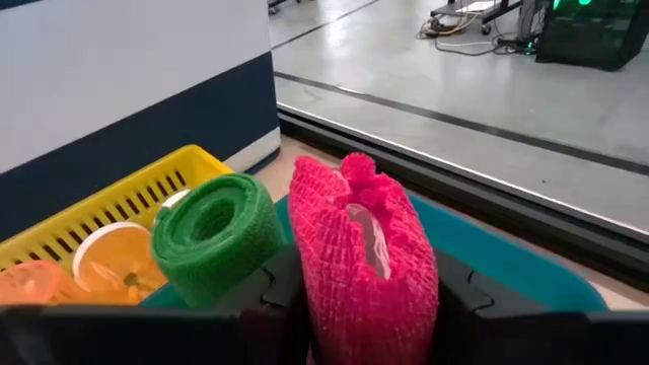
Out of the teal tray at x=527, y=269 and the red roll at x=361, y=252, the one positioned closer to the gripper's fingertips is the red roll.
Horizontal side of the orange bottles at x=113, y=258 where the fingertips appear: right
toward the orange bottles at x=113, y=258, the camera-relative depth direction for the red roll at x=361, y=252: farther
